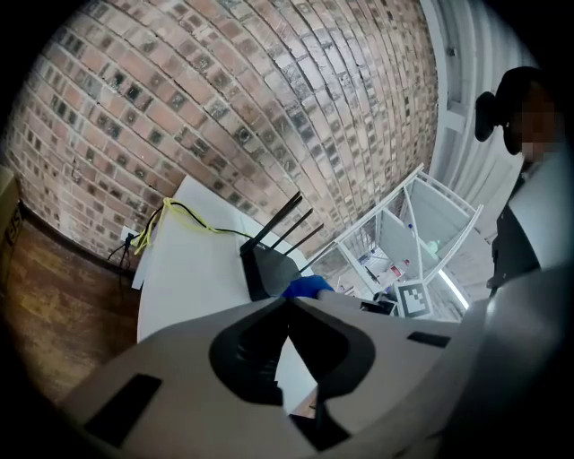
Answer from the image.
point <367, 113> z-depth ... 0.45 meters
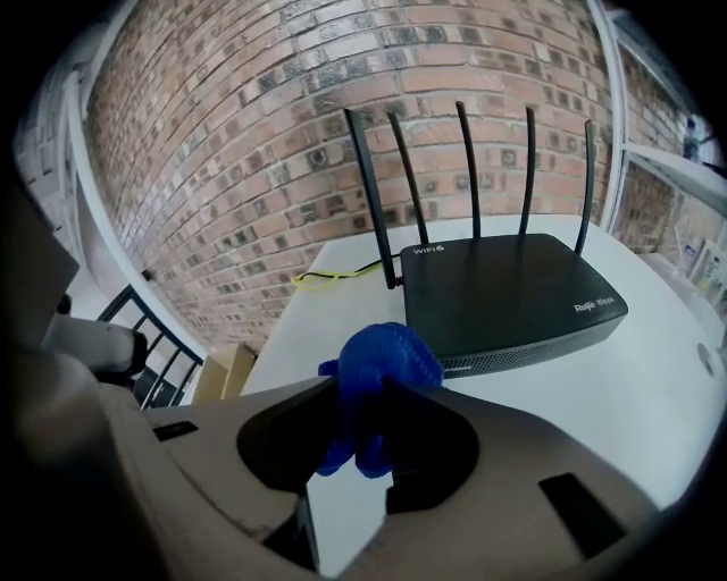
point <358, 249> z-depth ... 0.39 meters
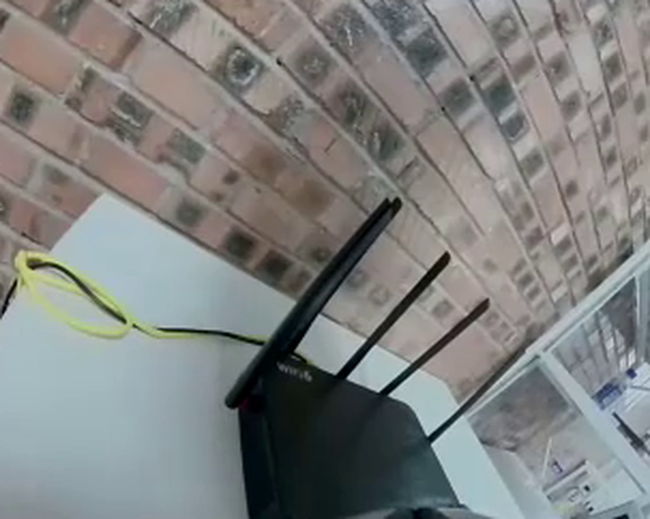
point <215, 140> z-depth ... 0.43 meters
